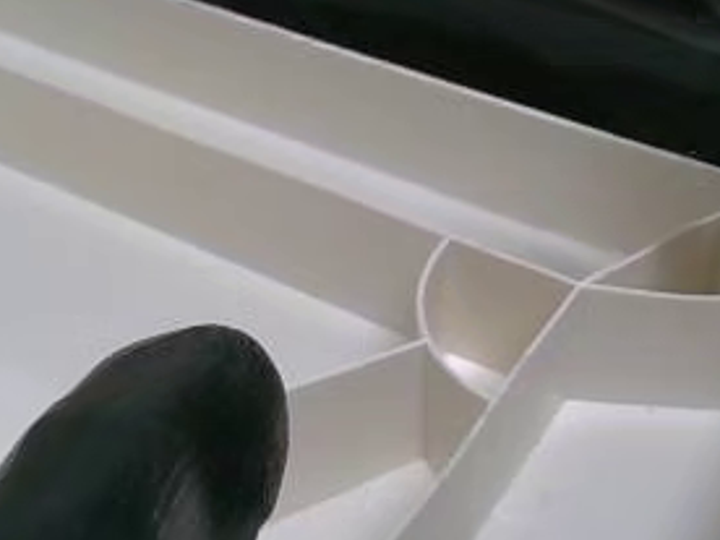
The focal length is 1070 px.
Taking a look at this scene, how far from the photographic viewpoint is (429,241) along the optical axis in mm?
233

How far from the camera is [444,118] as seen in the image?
10.30 inches

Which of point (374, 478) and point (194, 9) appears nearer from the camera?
point (374, 478)

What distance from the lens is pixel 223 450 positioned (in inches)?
3.44

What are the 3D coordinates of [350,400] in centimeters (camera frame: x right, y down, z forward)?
(-0.2, 2.5, 20.6)

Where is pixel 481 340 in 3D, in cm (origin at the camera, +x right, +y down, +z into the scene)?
(2.6, 1.5, 22.8)

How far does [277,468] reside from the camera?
0.10 m

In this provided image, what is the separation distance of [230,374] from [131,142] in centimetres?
19.0

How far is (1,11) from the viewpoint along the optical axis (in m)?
0.33

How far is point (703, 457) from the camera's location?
20.6cm

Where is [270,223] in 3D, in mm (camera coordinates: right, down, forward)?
(-21, -11, 257)

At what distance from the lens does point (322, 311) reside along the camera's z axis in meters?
0.25

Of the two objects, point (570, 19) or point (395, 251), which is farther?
point (570, 19)

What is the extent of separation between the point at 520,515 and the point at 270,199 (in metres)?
0.10

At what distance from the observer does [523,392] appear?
0.671 feet

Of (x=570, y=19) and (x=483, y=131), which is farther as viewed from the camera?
(x=570, y=19)

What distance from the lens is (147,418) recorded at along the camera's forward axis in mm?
79

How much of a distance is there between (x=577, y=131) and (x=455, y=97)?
3.2cm

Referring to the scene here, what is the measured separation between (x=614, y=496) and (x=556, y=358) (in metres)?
0.03

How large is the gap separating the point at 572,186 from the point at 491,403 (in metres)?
0.07

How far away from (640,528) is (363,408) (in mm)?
58
